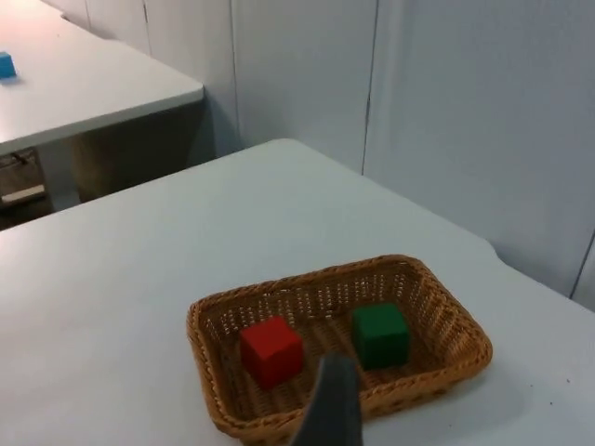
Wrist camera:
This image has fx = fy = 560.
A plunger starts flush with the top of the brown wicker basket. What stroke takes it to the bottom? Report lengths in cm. 5.6
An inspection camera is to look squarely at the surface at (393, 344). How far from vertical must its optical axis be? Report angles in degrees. 89
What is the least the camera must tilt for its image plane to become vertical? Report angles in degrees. 34
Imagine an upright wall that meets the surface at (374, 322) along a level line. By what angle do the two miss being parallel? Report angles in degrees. 89
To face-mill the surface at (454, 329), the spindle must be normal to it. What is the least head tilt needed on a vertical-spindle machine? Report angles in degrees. 71
